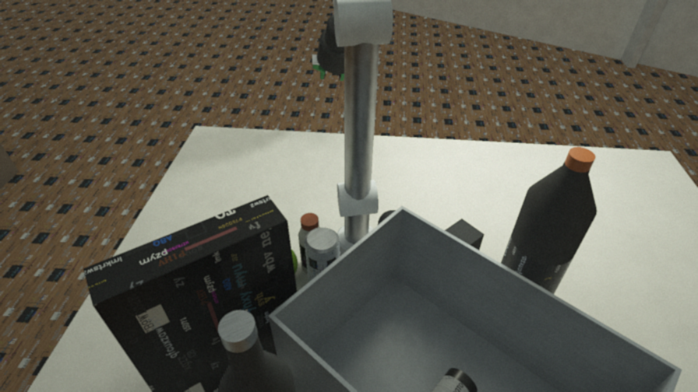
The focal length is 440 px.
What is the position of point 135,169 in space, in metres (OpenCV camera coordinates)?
(-1.042, -0.127, 2.137)

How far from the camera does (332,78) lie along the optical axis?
2.84 metres

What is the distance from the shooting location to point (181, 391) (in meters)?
0.58

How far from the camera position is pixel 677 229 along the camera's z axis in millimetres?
860

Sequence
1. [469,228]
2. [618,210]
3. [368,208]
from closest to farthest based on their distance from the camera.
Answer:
[368,208] < [469,228] < [618,210]

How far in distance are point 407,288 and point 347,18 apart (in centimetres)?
45.4

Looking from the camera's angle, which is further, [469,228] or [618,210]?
[618,210]

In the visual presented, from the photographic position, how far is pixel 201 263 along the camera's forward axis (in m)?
0.47

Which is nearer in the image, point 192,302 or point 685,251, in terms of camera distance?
point 192,302

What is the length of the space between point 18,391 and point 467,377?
143.3 cm

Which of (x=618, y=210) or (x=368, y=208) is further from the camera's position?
(x=618, y=210)

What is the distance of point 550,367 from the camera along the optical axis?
61.0 cm

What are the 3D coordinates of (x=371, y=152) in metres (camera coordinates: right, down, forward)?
(0.033, -0.066, 0.654)

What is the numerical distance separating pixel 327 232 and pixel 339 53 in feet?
1.35

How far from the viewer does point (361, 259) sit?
632mm

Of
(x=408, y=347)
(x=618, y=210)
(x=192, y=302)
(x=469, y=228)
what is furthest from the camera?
(x=618, y=210)

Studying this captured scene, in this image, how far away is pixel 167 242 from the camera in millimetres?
477

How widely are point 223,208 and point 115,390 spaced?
0.38m

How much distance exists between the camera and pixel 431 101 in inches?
103.16

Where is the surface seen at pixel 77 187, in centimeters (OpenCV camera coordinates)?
(-126.4, -4.2, 204.3)

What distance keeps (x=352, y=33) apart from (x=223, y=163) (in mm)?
597

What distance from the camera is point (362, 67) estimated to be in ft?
1.79

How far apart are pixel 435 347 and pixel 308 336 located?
0.20m
